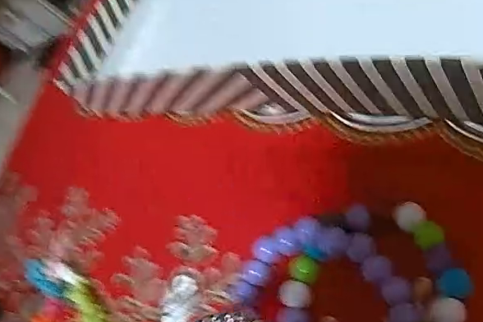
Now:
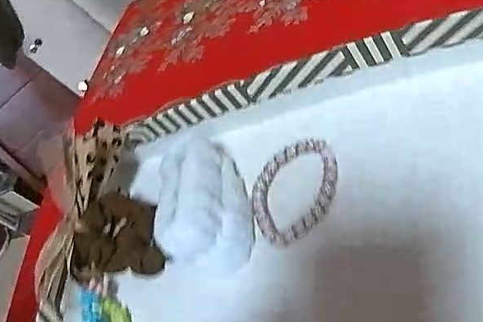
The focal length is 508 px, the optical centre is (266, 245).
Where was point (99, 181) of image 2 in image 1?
out of view
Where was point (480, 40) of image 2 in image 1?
out of view
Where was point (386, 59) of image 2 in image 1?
out of view
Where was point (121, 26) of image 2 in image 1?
out of view
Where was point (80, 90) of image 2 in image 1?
out of view
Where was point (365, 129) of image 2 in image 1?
out of view
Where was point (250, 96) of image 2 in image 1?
out of view
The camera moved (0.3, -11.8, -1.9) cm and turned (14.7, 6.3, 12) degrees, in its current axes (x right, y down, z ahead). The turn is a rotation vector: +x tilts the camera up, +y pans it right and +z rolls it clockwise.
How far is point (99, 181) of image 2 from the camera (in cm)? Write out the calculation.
Match in image 1: out of view, so can't triangulate
Estimated depth ≈ 33.2 cm
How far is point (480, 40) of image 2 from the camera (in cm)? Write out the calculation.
Match in image 1: out of view, so can't triangulate
Estimated depth ≈ 23.6 cm
